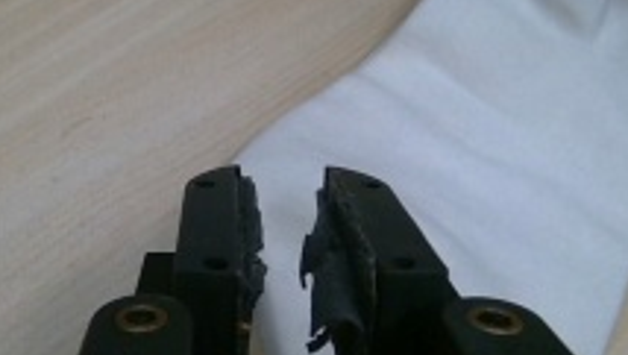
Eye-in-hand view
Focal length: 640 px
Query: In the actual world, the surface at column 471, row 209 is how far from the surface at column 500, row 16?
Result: 0.068 metres
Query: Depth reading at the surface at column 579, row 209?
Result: 0.170 metres
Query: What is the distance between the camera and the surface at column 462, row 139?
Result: 0.172 metres
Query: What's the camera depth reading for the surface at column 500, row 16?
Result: 0.195 metres
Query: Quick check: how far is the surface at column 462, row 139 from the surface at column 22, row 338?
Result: 0.117 metres
